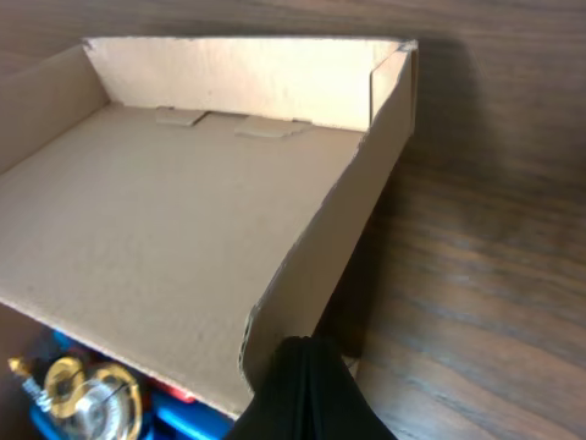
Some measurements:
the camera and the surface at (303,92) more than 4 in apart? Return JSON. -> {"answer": true}
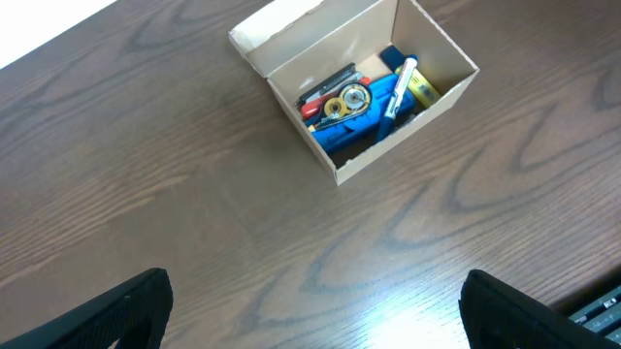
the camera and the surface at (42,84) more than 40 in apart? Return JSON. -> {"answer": false}
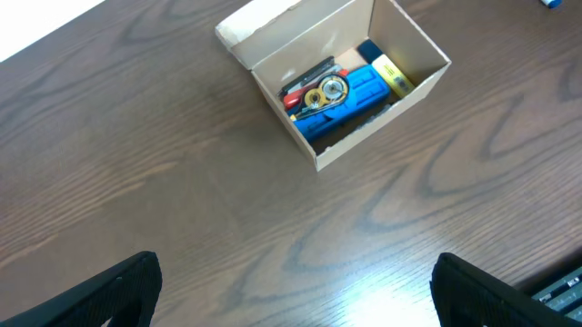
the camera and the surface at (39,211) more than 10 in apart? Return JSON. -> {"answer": true}
